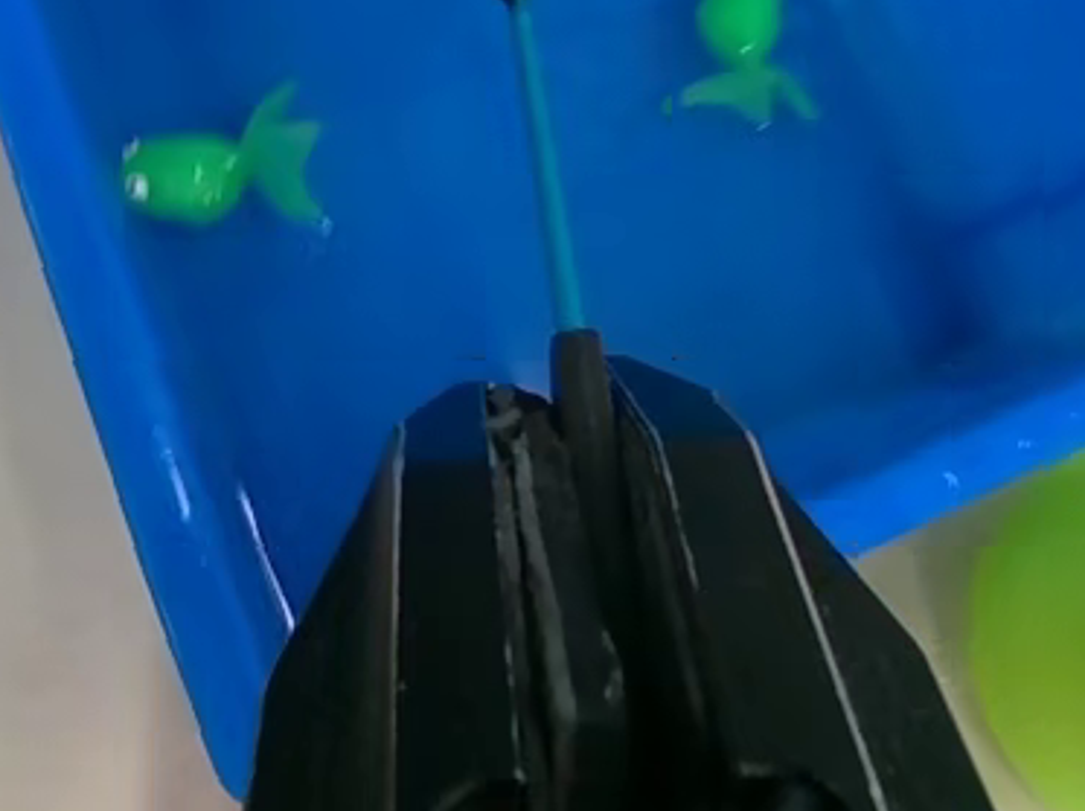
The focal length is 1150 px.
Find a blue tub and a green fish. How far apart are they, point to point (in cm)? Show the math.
Blue tub: at (1019, 239), depth: about 22.0 cm
Green fish: at (190, 181), depth: about 20.4 cm
Offset in the image plane: about 15.6 cm
Depth offset = 22.0 - 20.4 = 1.6 cm
Distance = sqrt(offset in the image plane^2 + depth offset^2) = sqrt(15.6^2 + 1.6^2) = 15.7 cm
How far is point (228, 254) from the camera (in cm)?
21.0
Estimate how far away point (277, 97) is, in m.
0.21
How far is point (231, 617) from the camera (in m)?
0.14
